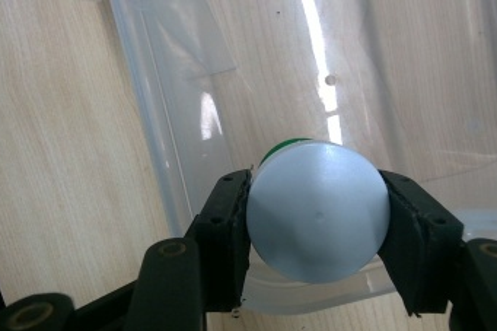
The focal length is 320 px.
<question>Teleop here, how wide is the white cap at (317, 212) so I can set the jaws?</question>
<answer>Just about 3.9 cm.</answer>
